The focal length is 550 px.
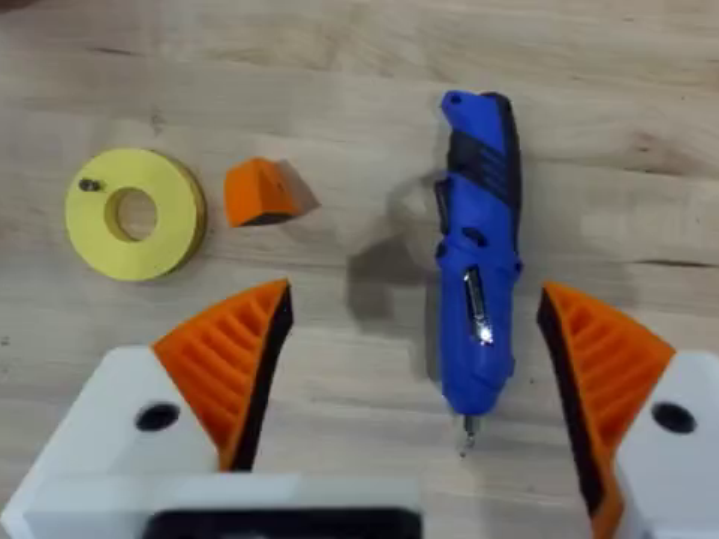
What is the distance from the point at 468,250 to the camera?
0.336 metres

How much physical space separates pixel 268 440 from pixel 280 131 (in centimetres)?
22.1

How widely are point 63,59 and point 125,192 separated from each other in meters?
0.101

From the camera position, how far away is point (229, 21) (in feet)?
1.232

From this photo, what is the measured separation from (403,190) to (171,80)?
176 mm

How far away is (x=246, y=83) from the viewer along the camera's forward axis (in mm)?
379

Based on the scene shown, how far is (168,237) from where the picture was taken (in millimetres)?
379

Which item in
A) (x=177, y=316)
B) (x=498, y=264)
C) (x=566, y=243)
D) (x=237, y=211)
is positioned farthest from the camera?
(x=177, y=316)

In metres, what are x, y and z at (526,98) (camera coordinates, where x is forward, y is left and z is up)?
(0.360, -0.113, 0.116)

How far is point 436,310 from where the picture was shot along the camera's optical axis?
38.2 centimetres

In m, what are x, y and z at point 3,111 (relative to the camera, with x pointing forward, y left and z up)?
(0.398, 0.246, 0.110)

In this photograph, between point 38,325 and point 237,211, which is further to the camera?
point 38,325

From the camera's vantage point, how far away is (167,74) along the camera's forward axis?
0.383m

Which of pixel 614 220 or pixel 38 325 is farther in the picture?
pixel 38 325

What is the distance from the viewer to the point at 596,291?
369mm

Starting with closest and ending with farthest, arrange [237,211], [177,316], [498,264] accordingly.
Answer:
[237,211] → [498,264] → [177,316]

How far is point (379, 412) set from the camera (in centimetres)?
39.4

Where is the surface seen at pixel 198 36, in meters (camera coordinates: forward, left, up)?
(0.379, 0.109, 0.158)

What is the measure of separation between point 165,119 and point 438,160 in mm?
190

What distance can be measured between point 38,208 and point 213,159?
13.0cm

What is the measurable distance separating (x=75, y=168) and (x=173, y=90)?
0.088m

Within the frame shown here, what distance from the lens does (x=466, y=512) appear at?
39.5 cm

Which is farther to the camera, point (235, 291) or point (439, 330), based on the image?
point (235, 291)
